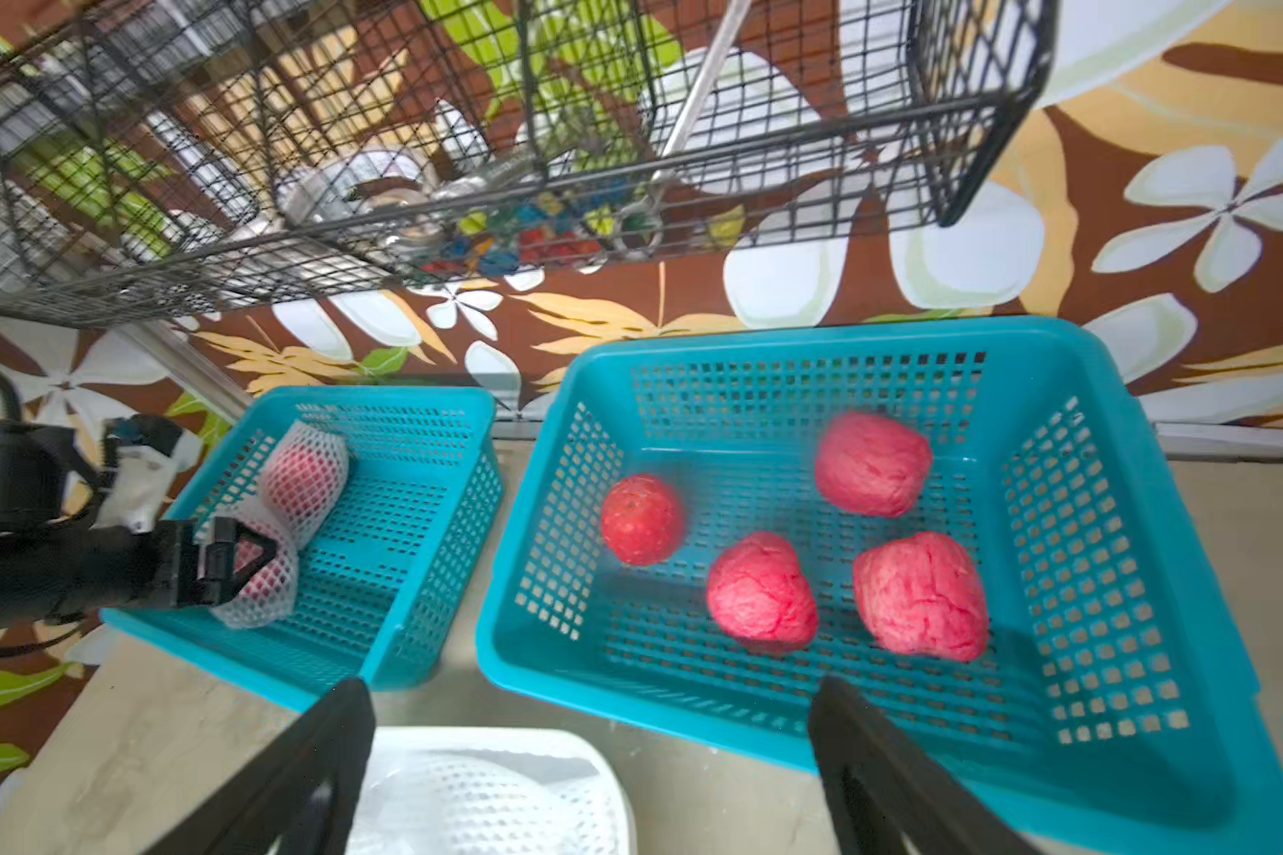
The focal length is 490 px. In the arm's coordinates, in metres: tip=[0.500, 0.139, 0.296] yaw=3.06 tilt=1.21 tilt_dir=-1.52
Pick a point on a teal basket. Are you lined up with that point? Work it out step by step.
Teal basket: pixel (1098, 728)
Going straight down, the gripper lands at: (734, 834)
Offset right in the image ≈ 0.186 m
Offset up in the image ≈ 0.033 m
Image right, in the arm's axes = (cos(yaw), sin(yaw)) = (cos(3.06), sin(3.06)) = (-0.997, 0.082)
Image up, in the arm's axes = (-sin(yaw), cos(yaw)) = (-0.082, -0.997)
Move = offset right * image right + offset up * image up = 0.186 * (-0.997, 0.082) + 0.033 * (-0.082, -0.997) = (-0.188, -0.018) m
New position = tip + move = (0.500, 0.139) + (-0.188, -0.018) = (0.312, 0.121) m
Length of the move = sqrt((-0.188)^2 + (-0.018)^2) = 0.189 m
Lined up (within 0.02 m)? 0.189 >= 0.02, so no
